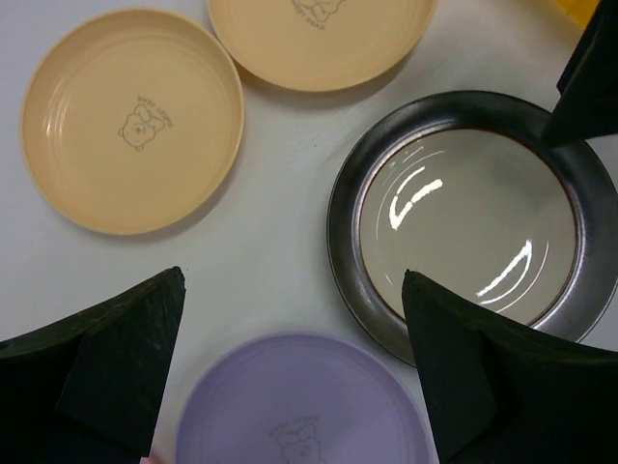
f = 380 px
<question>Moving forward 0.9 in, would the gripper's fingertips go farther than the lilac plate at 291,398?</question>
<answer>yes</answer>
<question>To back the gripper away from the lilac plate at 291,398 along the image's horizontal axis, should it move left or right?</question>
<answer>right</answer>
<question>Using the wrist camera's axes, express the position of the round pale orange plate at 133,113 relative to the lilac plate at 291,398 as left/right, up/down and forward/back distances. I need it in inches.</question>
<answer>left by 5.7 in, up by 9.6 in and forward by 1.4 in</answer>
